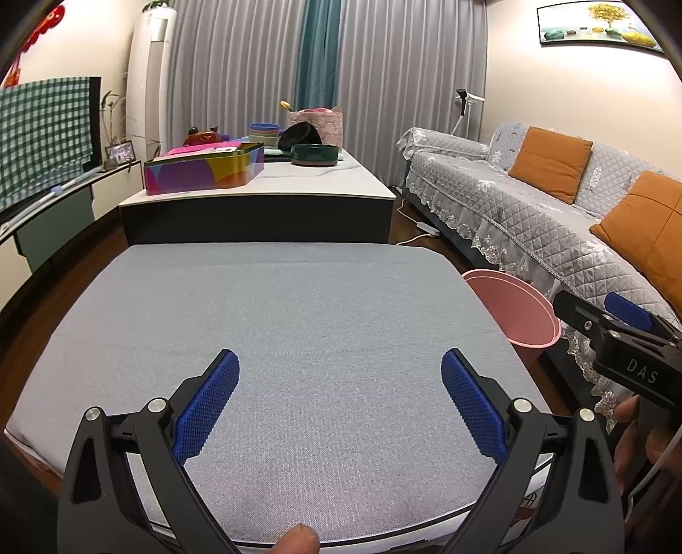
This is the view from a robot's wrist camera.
<question>From this vantage point, how far off is the surface at <539, 281>?</question>
<answer>0.636 meters</answer>
<question>From this vantage point, how far off is the grey padded bench seen at <273, 324>?</question>
<answer>0.314 meters</answer>
<question>From this vantage point, how far off is the surface at <495, 361>?</question>
<answer>0.277 meters</answer>
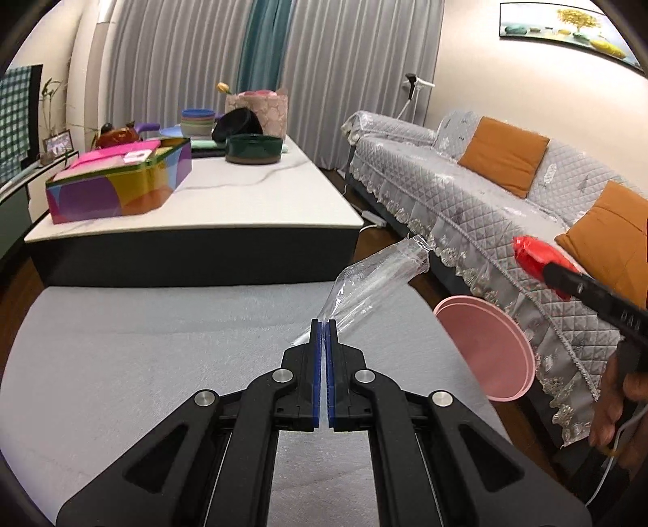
<question>From this vantage point, how far off is the surface at <279, 66>?</question>
<answer>1.505 meters</answer>
<question>From this vantage point, how far off is the surface at <176, 112>?</question>
<answer>1.471 meters</answer>
<question>From this vantage point, how far off is the surface at <434, 168>?</question>
<answer>0.957 meters</answer>
